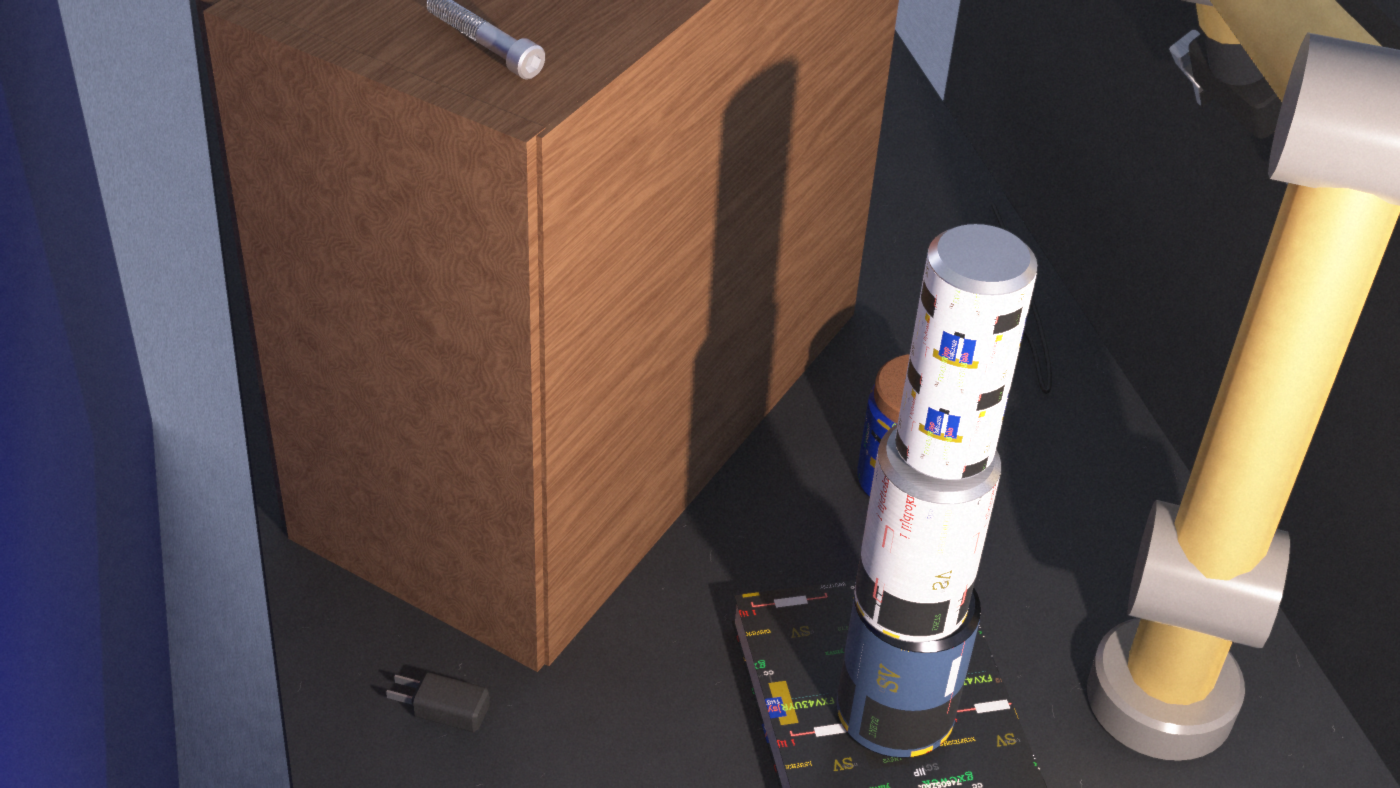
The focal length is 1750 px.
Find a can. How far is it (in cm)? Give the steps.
Pixel: (964, 350)
Endpoints: (912, 341), (1015, 362)
Size in the image = sqrt((1015 - 912)^2 + (362 - 341)^2) = 105 px
Real size ≈ 5.2 cm
Depth = focal length * real size / size in the image = 1750 * 5.2 / 105 = 86.7 cm
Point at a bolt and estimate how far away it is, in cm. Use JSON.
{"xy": [492, 38], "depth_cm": 89.9}
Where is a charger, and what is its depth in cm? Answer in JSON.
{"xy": [445, 700], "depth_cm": 109.2}
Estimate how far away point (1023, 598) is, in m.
1.204
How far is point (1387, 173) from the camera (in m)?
0.826
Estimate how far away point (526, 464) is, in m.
1.010
